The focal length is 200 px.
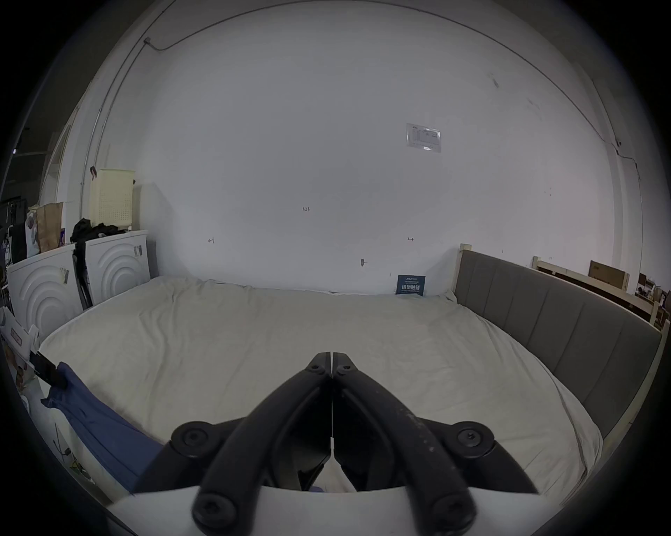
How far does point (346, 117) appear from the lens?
0.940 meters

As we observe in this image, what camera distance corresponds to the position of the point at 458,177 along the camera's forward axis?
98.8 centimetres

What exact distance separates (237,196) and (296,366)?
3.393 ft

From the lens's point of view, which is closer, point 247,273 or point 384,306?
point 384,306

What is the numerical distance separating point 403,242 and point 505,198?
2.817ft

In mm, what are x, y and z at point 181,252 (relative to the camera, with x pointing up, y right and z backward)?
(118, -1117, -1158)

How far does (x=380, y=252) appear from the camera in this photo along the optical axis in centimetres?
111.3

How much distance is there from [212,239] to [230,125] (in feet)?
2.537

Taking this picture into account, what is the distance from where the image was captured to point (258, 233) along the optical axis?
1112mm

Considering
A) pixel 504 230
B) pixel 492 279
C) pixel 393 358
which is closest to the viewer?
pixel 393 358

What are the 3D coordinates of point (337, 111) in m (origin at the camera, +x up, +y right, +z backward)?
(0.925, 0.010, -0.933)

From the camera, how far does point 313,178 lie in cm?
103.4

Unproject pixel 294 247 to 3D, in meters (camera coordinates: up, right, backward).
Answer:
(0.124, -0.240, -1.123)

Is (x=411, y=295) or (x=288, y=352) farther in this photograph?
(x=411, y=295)

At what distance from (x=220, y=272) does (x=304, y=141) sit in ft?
3.184

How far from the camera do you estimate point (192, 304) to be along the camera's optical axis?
757 millimetres

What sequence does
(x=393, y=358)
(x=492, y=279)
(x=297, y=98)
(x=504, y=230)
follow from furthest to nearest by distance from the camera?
1. (x=504, y=230)
2. (x=297, y=98)
3. (x=492, y=279)
4. (x=393, y=358)

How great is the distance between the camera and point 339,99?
0.911 meters

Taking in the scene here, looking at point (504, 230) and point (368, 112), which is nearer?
point (368, 112)

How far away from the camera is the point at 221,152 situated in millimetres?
1000

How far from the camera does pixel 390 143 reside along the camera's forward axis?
0.970 metres

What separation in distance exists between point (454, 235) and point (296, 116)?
1.199 m

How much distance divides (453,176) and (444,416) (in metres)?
1.216
